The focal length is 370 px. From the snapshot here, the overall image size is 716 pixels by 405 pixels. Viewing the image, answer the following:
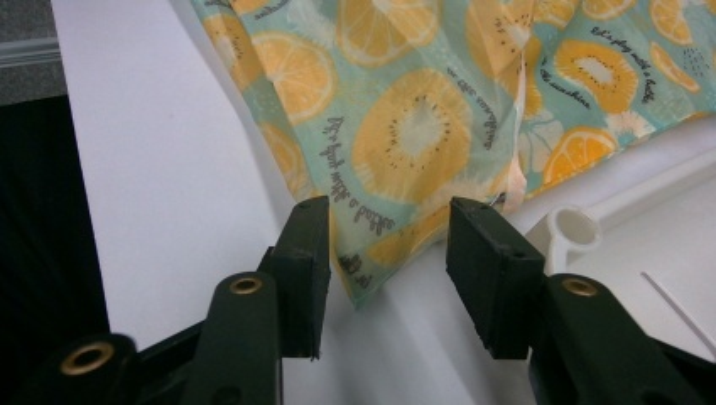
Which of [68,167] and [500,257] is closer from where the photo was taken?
[500,257]

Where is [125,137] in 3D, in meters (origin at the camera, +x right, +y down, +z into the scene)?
(-0.098, -0.028, 0.155)

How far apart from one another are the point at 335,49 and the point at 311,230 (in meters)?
0.095

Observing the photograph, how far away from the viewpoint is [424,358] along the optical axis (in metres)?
0.127

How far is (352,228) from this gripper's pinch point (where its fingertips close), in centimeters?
1.7

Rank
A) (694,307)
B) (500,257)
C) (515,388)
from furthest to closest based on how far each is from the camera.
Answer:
1. (694,307)
2. (515,388)
3. (500,257)

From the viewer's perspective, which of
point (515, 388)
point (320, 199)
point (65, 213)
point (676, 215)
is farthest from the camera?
point (65, 213)

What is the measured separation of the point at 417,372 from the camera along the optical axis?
12.5cm

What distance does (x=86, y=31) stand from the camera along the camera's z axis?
18.3 centimetres

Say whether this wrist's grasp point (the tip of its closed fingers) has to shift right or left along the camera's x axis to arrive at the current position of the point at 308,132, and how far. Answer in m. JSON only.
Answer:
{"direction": "left", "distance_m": 0.027}

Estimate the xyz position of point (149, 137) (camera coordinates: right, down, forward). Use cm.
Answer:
(-8.9, -2.8, 15.7)

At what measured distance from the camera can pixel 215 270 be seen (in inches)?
5.24

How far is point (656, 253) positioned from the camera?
16.1 centimetres

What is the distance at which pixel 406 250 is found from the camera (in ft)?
0.413

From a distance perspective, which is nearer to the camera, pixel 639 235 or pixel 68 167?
pixel 639 235

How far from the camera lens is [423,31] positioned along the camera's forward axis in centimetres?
13.9

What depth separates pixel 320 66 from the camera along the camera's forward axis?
14.7 cm

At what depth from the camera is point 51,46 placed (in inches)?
41.31

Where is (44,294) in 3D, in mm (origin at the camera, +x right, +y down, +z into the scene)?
(-178, 53, 207)

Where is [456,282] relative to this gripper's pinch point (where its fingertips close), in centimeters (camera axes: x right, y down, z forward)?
(1.7, 1.4, -1.8)

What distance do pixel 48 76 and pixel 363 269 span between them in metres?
1.279

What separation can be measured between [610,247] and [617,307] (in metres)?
0.118

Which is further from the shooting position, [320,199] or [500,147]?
[500,147]

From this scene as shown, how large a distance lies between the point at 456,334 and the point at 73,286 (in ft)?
0.702

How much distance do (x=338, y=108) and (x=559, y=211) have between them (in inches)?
3.31

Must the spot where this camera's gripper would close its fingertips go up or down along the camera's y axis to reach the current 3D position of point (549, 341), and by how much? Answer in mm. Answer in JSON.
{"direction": "down", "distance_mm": 19}

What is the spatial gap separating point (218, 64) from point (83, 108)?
6.3 centimetres
